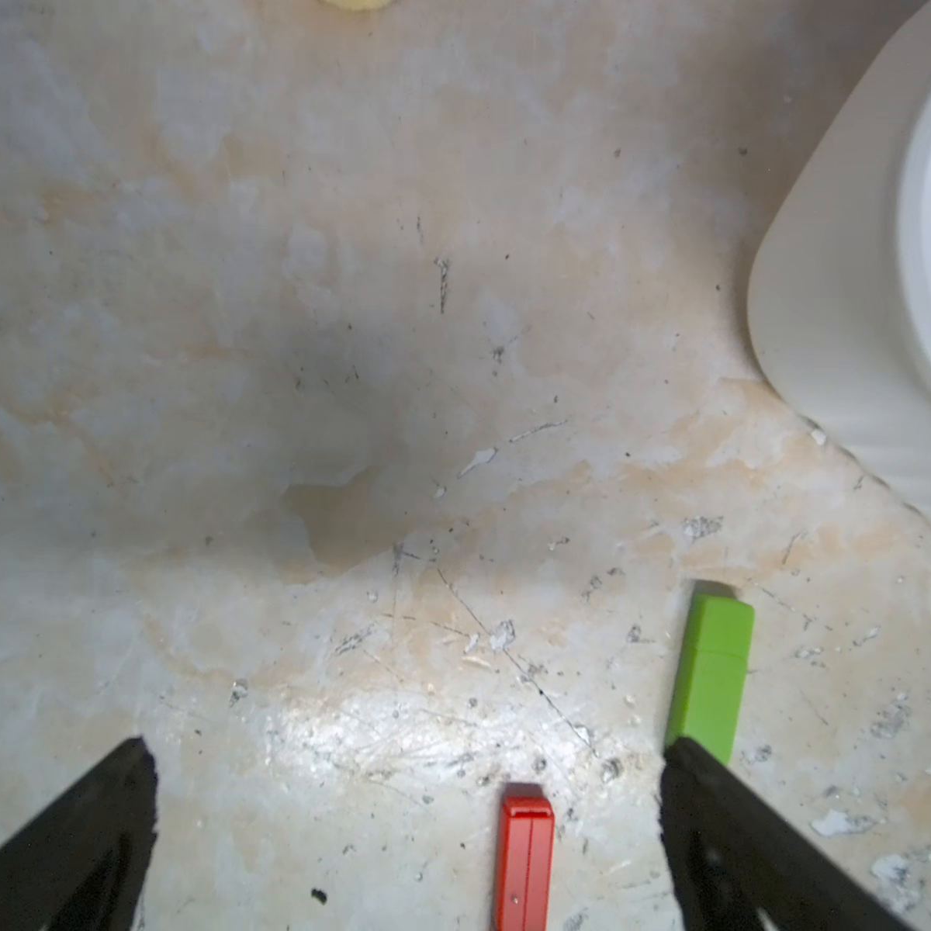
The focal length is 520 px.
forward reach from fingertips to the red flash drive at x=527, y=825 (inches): 1.5
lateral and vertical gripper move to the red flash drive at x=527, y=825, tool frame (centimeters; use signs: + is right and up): [3.2, -8.6]
